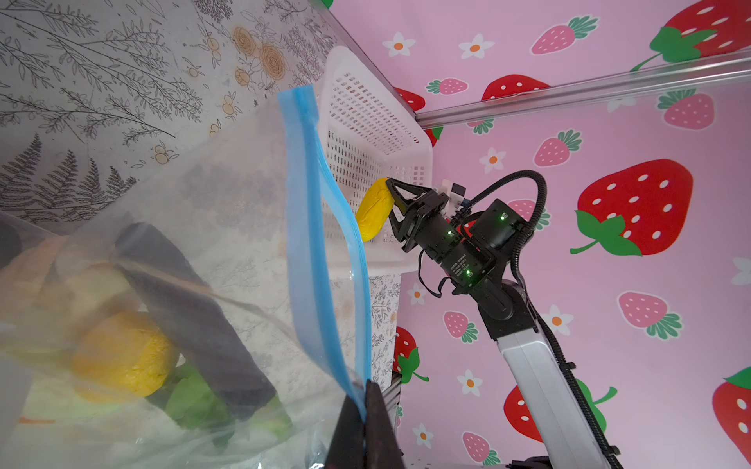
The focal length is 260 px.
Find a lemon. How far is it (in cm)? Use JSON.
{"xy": [376, 206], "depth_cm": 44.2}
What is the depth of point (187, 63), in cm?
27.6
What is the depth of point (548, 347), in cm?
33.5
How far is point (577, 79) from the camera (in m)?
0.57
